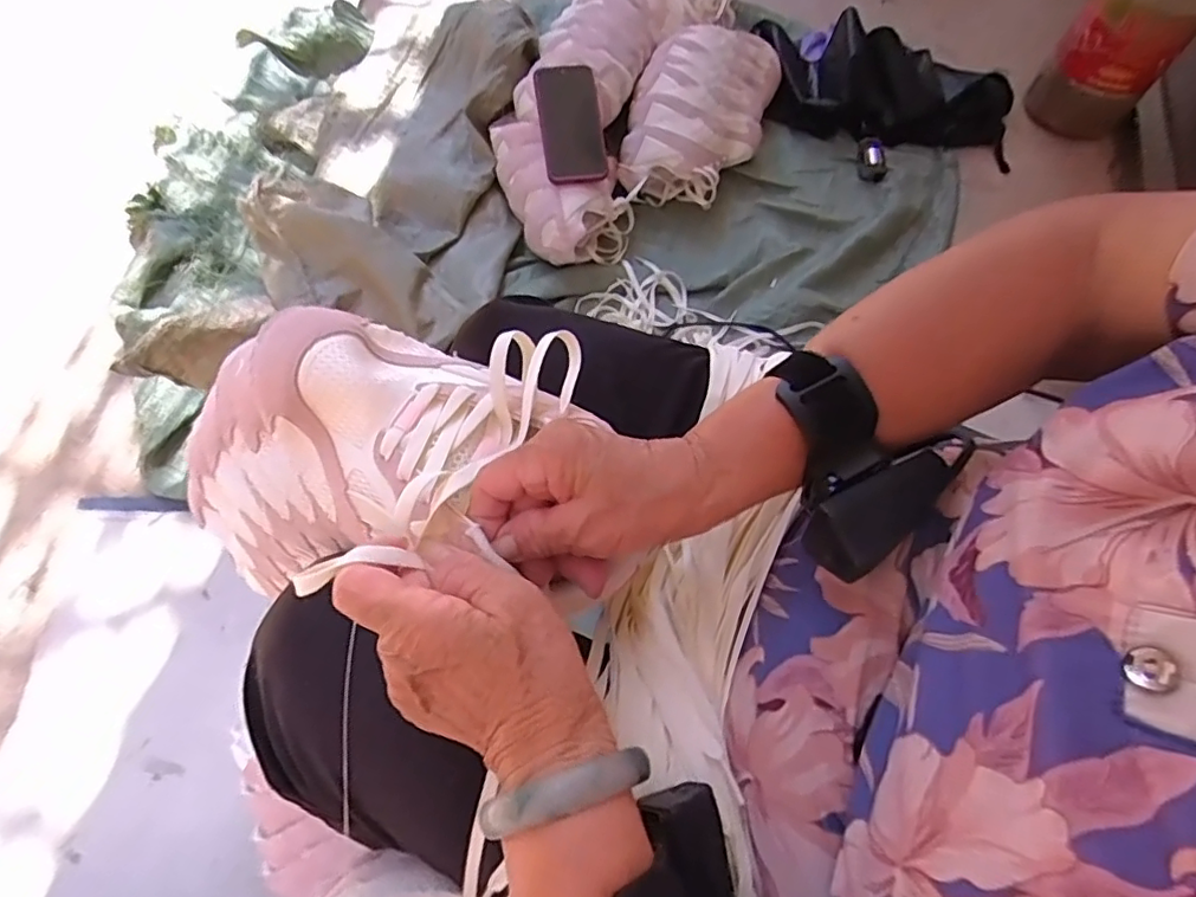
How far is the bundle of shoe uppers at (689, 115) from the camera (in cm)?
102.3
